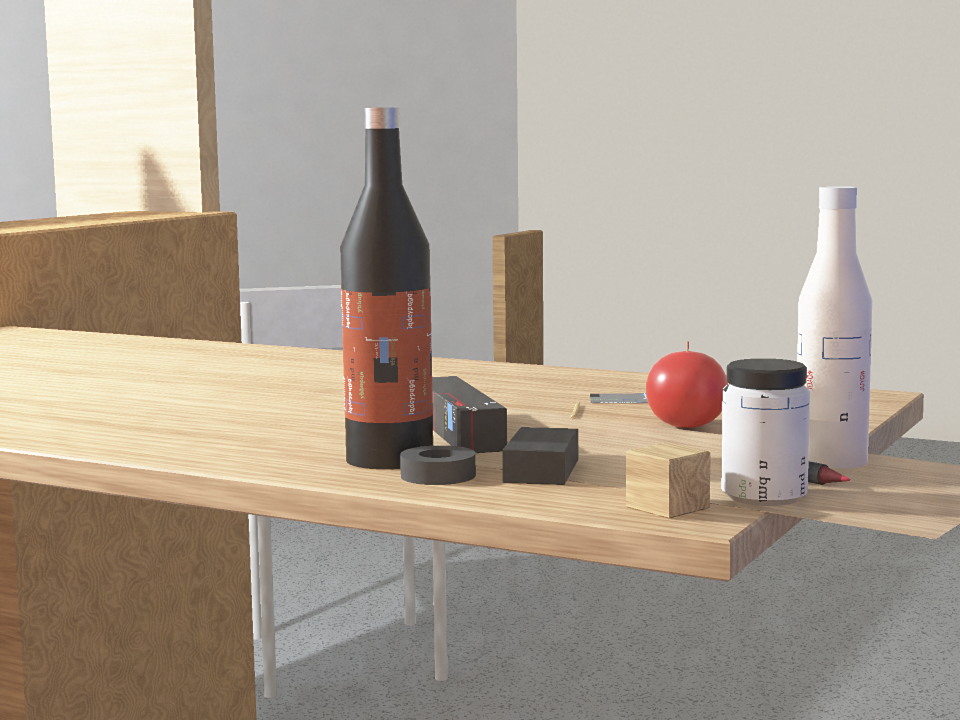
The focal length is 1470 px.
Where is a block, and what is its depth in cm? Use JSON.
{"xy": [668, 479], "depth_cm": 107.3}
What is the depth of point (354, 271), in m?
1.225
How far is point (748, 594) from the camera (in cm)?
385.5
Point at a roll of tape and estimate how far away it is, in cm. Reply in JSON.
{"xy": [438, 465], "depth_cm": 118.6}
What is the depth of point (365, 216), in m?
1.225
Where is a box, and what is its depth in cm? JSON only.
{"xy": [541, 455], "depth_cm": 118.1}
